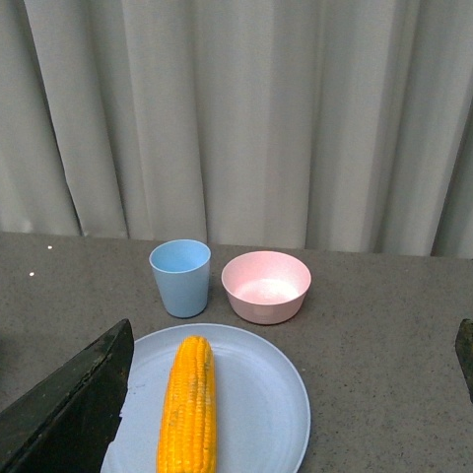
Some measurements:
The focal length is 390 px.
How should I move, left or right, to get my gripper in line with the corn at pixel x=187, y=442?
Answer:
left
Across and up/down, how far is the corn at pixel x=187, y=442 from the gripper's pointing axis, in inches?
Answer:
2.4 to the left, then 8.6 down
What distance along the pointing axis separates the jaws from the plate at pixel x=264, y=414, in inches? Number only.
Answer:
6.8
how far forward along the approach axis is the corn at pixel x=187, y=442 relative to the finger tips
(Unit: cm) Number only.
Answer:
10.9
